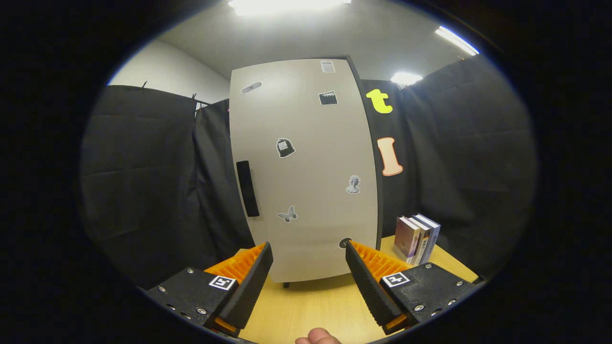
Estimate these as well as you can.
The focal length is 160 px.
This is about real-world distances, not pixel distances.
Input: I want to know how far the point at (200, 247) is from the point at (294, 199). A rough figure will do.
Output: Best guess: 96 cm.
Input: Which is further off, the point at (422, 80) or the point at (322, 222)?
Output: The point at (422, 80) lies farther out.
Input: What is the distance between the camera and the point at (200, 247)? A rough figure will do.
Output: The depth is 77 cm.
